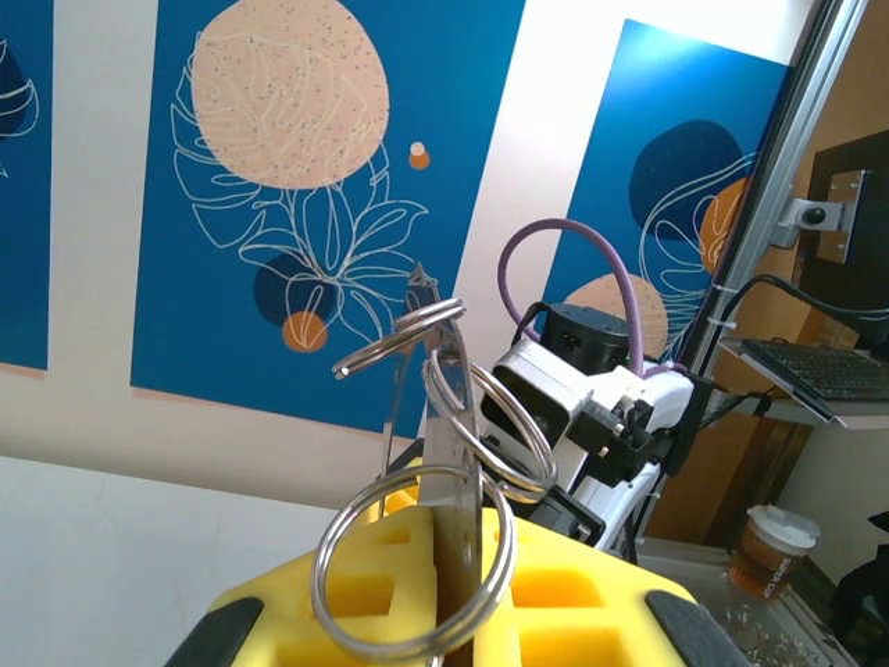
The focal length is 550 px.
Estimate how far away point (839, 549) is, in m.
2.230
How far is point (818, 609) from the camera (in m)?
2.047
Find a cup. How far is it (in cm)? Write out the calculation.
Position in the image: (775, 541)
Edge pixels: (756, 596), (787, 511)
Apparent size = √((787 − 756)² + (596 − 511)²) = 90 px
Real size ≈ 14.5 cm
Depth = focal length × real size ÷ apparent size = 550 × 14.5 ÷ 90 = 88.6 cm
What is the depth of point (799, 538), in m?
0.811
